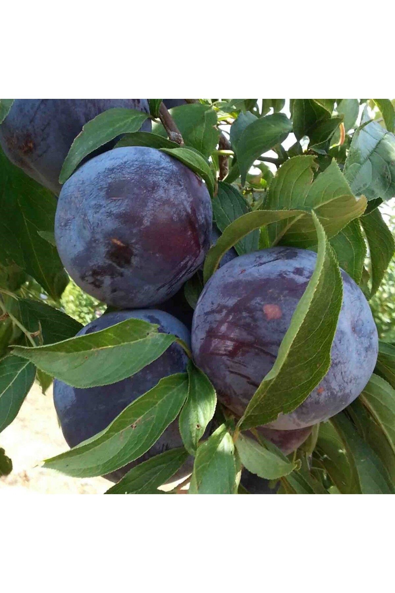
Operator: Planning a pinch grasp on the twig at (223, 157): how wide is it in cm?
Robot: 0.5 centimeters
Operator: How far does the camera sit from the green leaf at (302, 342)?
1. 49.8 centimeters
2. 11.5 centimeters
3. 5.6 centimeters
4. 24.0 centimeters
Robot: 4
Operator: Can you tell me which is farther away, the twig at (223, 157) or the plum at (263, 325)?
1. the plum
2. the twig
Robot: 2
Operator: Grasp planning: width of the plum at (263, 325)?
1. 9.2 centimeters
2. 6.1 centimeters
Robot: 2
